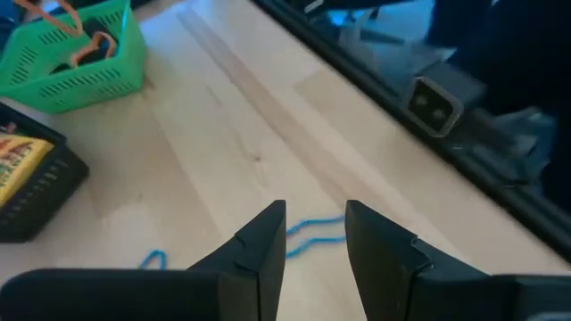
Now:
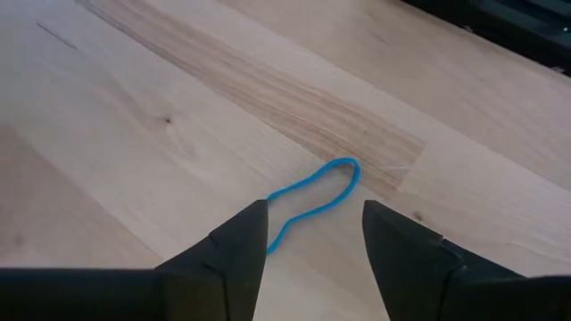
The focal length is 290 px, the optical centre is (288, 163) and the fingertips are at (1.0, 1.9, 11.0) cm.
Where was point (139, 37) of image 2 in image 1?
[259, 110]
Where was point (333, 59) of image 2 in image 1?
[365, 156]
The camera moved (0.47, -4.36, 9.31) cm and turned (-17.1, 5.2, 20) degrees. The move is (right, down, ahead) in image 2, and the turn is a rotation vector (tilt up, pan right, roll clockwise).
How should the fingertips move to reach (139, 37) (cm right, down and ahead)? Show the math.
Same point in image 1: (259, 110)
Lens distortion: small
Corrected for the turn = (259, 110) rotated by (17.1, -5.2, -20) degrees = (193, 33)
Parallax in x = 193 - 139 = 54 px
Pixels from centre = 193 - 288 = -95 px
Depth = (focal length · move right - pixels from centre · move ahead) / parallax = (290 · 0.47 - (-95) · 9.31) / 54 = (136.3 - (-884.45)) / 54 = 1020.75 / 54 = 18.9 cm
Right of the camera = (x - centre x) · depth / focal length = (139 - 288) · 18.9 / 290 = -9.7 cm
Down from the camera = (y - centre y) · depth / focal length = (37 - 163) · 18.9 / 290 = -8.2 cm
From the fingertips = (right, down, depth) - fingertips = (-9.7, -8.2, 18.9) - (1.0, 1.9, 11.0) = (-10.7, -10.1, 7.9) cm
Between the fingers? no
